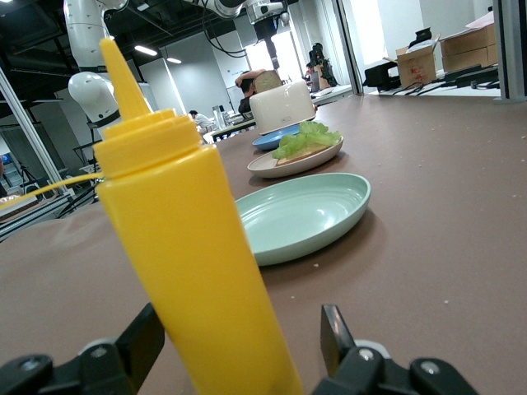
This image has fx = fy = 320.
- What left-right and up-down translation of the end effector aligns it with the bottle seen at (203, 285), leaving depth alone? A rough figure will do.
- Left 1cm, then up 4cm
